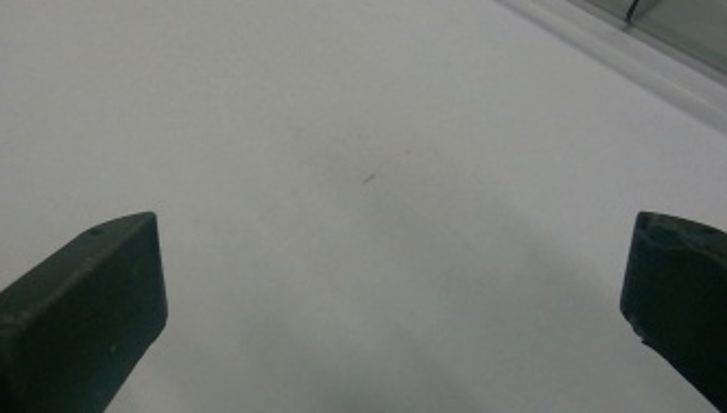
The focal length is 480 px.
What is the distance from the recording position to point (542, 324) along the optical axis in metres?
0.149

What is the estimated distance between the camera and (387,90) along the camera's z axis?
0.198 m

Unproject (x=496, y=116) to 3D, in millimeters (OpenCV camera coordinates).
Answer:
(53, -36, 191)

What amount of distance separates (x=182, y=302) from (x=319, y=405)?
2.19 inches

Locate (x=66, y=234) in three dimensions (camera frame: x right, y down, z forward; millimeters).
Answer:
(-106, 10, 166)

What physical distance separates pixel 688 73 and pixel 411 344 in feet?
0.544

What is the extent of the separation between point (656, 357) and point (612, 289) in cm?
2.2

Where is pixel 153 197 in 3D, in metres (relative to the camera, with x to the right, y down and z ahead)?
(-0.078, -0.003, 0.174)

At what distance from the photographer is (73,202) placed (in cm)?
17.3

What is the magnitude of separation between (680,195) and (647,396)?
0.074m

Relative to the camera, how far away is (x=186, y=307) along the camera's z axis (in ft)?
0.503

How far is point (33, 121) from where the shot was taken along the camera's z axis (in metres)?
0.193

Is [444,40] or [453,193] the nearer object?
[453,193]

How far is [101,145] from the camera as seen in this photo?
0.611 ft

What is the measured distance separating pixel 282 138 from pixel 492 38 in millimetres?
106

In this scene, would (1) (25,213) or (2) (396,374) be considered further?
(1) (25,213)

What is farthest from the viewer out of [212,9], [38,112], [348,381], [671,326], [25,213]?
[212,9]

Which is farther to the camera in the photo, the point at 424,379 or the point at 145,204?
the point at 145,204

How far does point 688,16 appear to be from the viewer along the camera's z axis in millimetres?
209

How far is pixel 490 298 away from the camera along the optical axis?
154 millimetres

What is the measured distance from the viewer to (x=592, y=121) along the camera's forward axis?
18.9 centimetres

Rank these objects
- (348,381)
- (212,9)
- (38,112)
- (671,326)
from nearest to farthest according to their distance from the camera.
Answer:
(671,326) < (348,381) < (38,112) < (212,9)
